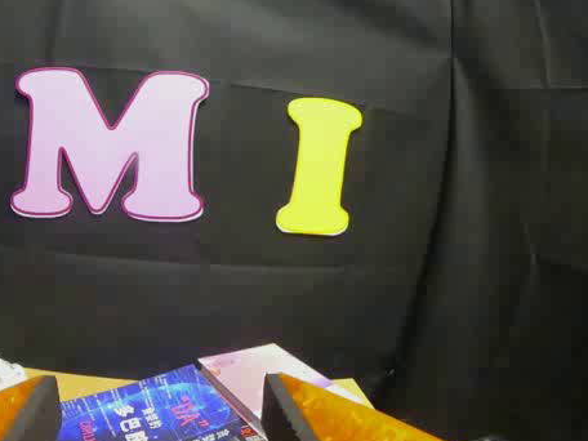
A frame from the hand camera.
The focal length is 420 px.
Which one is more in the foreground, point <152, 293> or point <338, 323>?
Answer:
point <152, 293>
How far off is point <90, 50> from whoever took this picture in centimetres? Digits only.
Answer:
66.9
What's the distance to point <44, 115> from the camera position in centimetres? Digits only.
Answer:
65.4
Estimate, in the real 3D scene, the distance from point <44, 115> to point <152, 293>. Measure in centimetres. Digits only.
Answer:
44.7
Compute the depth of point <451, 190> in camera coordinates. Measure in centimetres. Digits only.
Answer:
98.8
Depth of point <134, 43> from the viewer in centimetres? Digits only.
Answer:
69.7
What's the camera depth reading for point <254, 99> in centimetres? Digits only.
Answer:
79.8
